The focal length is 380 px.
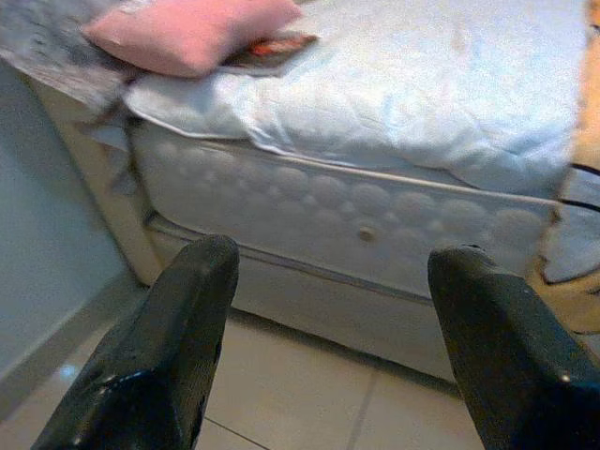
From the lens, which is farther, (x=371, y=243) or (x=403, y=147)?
(x=371, y=243)

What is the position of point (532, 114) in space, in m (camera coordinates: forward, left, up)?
(0.498, -0.298, 0.145)

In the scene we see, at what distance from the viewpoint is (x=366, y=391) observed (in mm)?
855

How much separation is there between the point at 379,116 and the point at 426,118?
68mm

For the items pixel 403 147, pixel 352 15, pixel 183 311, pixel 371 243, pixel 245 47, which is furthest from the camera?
pixel 352 15

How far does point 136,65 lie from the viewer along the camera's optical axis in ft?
2.372

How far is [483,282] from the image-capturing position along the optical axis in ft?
0.247

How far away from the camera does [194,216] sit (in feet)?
2.747

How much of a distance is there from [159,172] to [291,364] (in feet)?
1.750

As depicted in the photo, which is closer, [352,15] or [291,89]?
[291,89]

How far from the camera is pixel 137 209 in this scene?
91.1cm

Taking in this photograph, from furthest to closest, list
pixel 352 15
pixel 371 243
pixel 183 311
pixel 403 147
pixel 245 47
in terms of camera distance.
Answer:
pixel 352 15 > pixel 245 47 > pixel 371 243 > pixel 403 147 > pixel 183 311

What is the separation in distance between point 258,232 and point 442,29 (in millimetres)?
581

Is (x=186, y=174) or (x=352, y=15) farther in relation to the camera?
(x=352, y=15)

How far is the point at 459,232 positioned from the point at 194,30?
0.561m

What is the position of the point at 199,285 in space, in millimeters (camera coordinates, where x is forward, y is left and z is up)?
(72, 19, -11)

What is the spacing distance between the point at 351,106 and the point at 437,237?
0.242m

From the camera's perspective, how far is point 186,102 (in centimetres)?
71.0

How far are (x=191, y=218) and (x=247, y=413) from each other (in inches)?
17.68

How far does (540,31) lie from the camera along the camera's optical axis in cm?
72.6

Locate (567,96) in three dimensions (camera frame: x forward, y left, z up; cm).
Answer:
(51.0, -35.3, 17.4)

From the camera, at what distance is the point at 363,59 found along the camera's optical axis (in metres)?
0.718

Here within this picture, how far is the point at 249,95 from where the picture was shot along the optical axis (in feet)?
2.198
